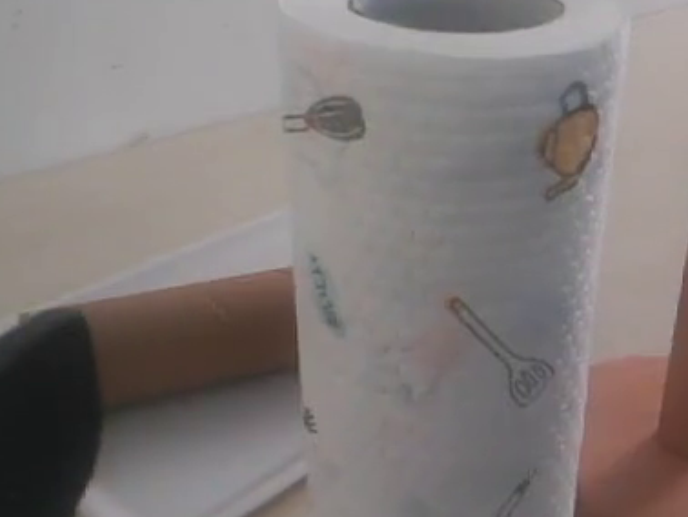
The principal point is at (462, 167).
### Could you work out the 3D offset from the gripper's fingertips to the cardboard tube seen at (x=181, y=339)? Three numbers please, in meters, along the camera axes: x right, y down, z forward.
[-0.131, 0.047, 0.292]

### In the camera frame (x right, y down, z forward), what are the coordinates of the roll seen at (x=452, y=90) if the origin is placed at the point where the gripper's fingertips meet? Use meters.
[-0.004, -0.047, 0.058]

